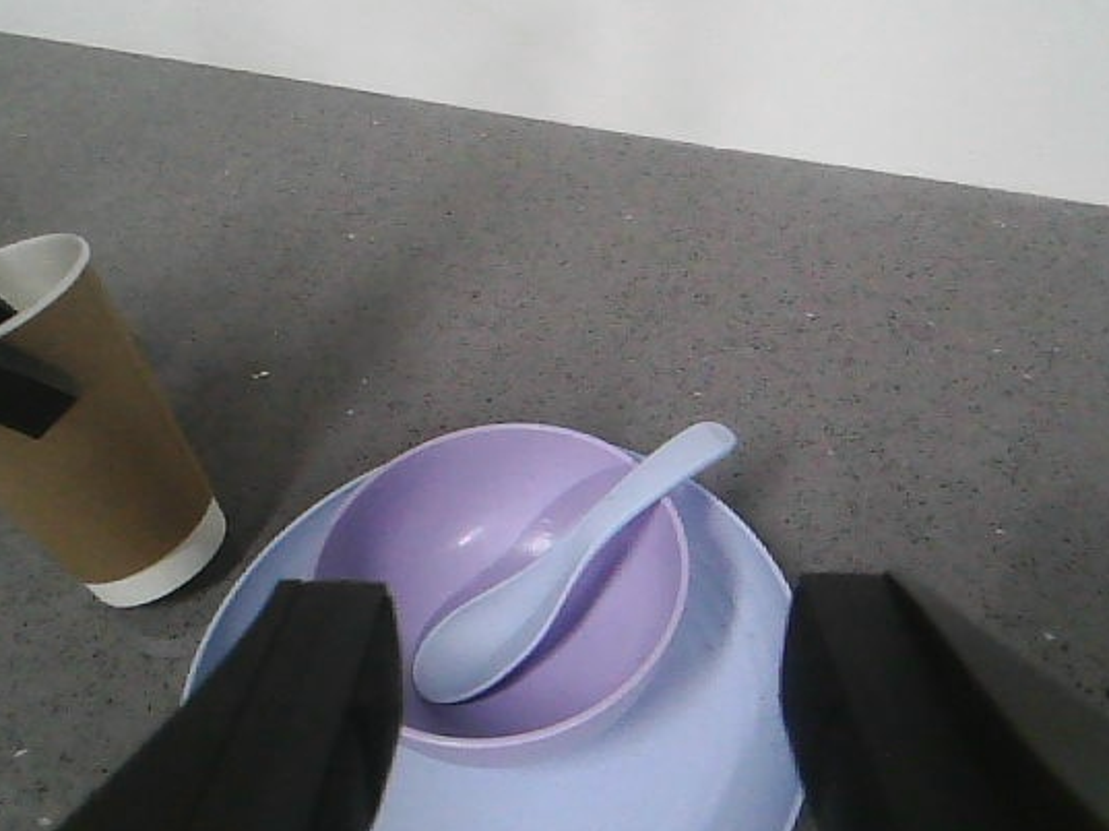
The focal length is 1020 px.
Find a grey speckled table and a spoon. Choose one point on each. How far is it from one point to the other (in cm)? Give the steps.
Grey speckled table: pixel (917, 350), depth ≈ 51.2 cm
Spoon: pixel (546, 577), depth ≈ 38.5 cm
Offset across the image ≈ 20.0 cm
Depth offset = 51.2 − 38.5 = 12.7 cm
Straight-line distance = √(offset across the image² + depth offset²) = √(20.0² + 12.7²) = 23.7 cm
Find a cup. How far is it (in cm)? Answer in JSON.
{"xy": [77, 435], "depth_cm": 34.0}
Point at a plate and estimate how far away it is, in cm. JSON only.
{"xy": [694, 801], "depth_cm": 35.0}
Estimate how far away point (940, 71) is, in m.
0.568
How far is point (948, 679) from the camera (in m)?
0.094
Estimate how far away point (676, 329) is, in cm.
53.3
